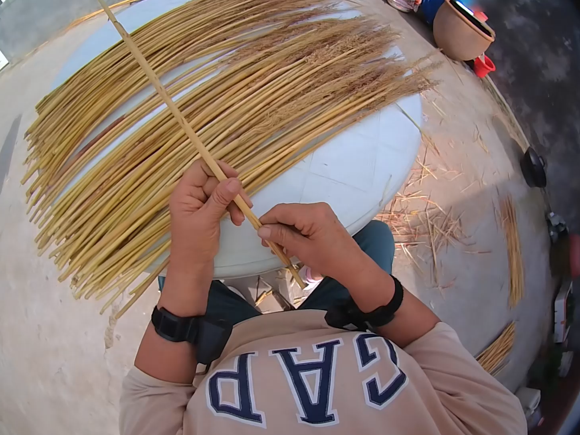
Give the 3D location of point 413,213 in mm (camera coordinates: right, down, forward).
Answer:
(639, -19, 1157)

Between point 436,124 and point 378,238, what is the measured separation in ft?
4.478

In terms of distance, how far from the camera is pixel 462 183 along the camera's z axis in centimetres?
130.2

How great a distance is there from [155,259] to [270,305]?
755mm

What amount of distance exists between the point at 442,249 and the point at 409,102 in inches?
40.05

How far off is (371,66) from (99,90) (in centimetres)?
53.1

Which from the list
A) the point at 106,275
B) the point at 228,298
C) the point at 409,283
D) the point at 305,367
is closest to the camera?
the point at 305,367

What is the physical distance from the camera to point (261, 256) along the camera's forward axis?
29.5 cm

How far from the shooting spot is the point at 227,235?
0.288 metres

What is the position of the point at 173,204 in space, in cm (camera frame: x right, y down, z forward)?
(-11.4, -1.3, 22.3)

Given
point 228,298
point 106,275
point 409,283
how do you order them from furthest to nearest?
1. point 409,283
2. point 228,298
3. point 106,275

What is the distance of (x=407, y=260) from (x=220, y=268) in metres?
1.066

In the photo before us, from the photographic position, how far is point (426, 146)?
1292mm

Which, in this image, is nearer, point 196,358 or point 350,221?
point 196,358

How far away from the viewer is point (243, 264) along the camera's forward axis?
298 mm

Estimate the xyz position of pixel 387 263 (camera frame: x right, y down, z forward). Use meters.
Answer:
(0.239, 0.111, 0.557)

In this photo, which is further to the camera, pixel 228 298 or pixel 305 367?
pixel 228 298

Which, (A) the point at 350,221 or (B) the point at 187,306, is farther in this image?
(A) the point at 350,221

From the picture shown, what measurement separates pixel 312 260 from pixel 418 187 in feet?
4.031

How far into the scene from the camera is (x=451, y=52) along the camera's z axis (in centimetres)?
184.0

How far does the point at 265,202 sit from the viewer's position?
332 millimetres

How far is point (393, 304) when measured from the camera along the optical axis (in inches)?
10.81

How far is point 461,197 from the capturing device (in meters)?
1.275
